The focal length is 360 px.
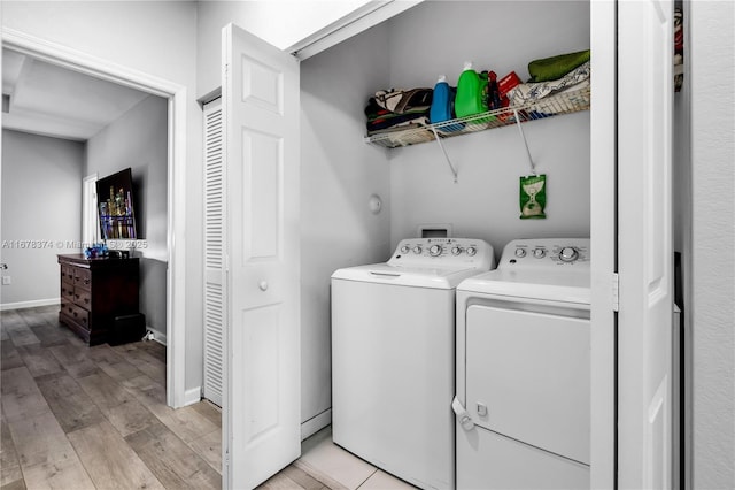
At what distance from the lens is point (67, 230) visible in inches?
229

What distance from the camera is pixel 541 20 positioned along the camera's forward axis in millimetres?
1922

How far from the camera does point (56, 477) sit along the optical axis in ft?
5.44

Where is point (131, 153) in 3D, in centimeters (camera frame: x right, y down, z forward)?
(-289, -112, 437)

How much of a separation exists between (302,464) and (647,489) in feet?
5.00

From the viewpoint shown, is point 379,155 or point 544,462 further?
point 379,155

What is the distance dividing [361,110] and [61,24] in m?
1.61

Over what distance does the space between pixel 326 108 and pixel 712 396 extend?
1.99 meters

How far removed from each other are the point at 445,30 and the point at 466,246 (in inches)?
56.6

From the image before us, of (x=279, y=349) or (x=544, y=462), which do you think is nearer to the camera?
(x=544, y=462)

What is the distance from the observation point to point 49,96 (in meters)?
4.06

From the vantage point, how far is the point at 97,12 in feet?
6.27

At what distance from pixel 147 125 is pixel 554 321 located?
440 cm

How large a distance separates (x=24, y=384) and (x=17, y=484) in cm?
146

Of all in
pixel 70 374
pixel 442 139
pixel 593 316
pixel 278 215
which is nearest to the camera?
pixel 593 316

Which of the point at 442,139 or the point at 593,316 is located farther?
the point at 442,139

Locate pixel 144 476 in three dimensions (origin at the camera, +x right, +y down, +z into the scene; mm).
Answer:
(-1042, 1080, 1665)

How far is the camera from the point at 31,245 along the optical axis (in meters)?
5.42

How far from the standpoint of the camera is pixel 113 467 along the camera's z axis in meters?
1.73

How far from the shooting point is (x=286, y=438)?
1.74 m

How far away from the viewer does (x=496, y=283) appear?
1.34m

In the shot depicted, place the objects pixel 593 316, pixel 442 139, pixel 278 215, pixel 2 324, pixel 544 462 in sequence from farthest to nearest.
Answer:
pixel 2 324
pixel 442 139
pixel 278 215
pixel 544 462
pixel 593 316

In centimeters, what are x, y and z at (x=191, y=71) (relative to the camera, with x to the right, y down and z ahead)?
(-115, -113, 234)
